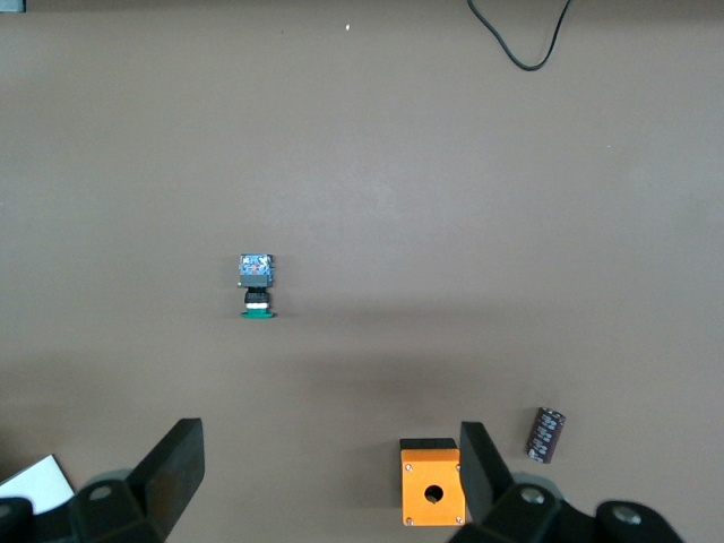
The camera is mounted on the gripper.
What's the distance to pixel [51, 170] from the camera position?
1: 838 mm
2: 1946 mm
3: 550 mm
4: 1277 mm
3: 550 mm
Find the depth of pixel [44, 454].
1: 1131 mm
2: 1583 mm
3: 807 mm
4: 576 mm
4: 576 mm
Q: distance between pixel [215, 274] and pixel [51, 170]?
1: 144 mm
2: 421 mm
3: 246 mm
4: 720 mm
3: 246 mm
